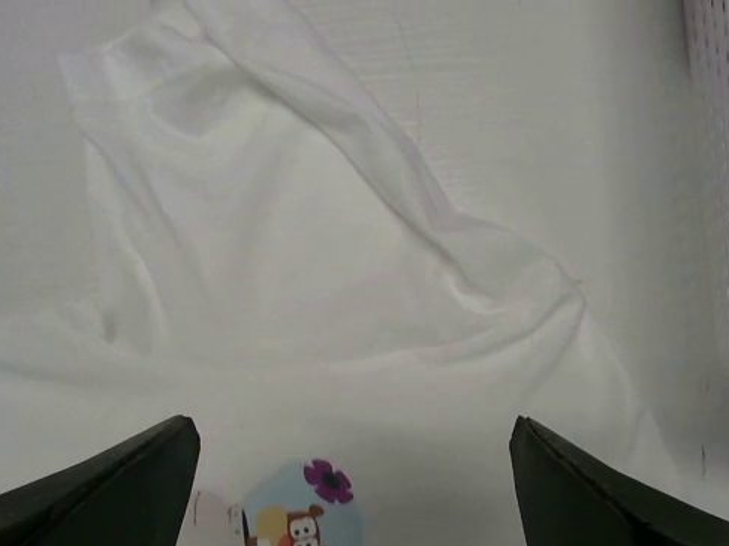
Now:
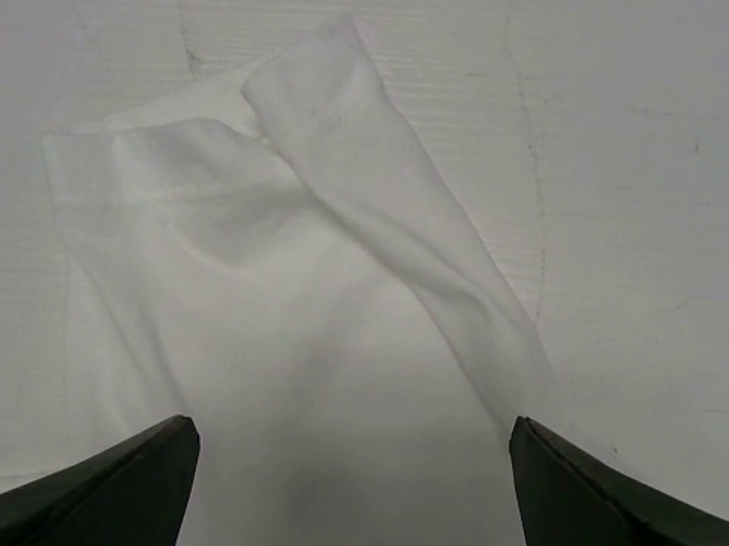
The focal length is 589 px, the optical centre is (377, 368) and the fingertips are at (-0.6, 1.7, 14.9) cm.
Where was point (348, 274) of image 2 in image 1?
[275, 125]
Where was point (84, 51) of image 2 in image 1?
out of view
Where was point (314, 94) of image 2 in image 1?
out of view
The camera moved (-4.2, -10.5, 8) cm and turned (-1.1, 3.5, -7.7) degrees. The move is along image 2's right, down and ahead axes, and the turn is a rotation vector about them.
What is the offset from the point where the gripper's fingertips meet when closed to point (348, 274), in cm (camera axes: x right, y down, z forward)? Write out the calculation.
In image 1: (275, 125)
Lens distortion: small
Without the rotation = (275, 125) rotated by (1.1, -3.5, 7.7) degrees = (272, 95)
Shift in y = 95 - 274 = -179 px
Pixels from centre = 95 - 368 = -273 px
Depth = (focal length · move down - pixels from centre · move ahead) / shift = (589 · (-10.5) - (-273) · 8) / (-179) = (-6184.5 - (-2184)) / (-179) = -4000.5 / (-179) = 22.3 cm
Right of the camera = (x - centre x) · depth / focal length = (348 - 377) · 22.3 / 589 = -1.1 cm
Down from the camera = (y - centre y) · depth / focal length = (274 - 368) · 22.3 / 589 = -3.6 cm
From the fingertips = (right, down, depth) - fingertips = (-1.1, -3.6, 22.3) - (-0.6, 1.7, 14.9) = (-0.5, -5.3, 7.4) cm
Would the fingertips close on that exact spot? no
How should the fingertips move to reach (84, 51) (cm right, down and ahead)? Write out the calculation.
In image 1: out of view, so can't triangulate
Estimated depth ≈ 20.8 cm
Right of the camera ≈ -10.5 cm
Down from the camera ≈ -11.4 cm
From the fingertips = (right, down, depth) - fingertips = (-10.5, -11.4, 20.8) - (-0.6, 1.7, 14.9) = (-9.9, -13.1, 5.9) cm
Would the fingertips close on that exact spot? no
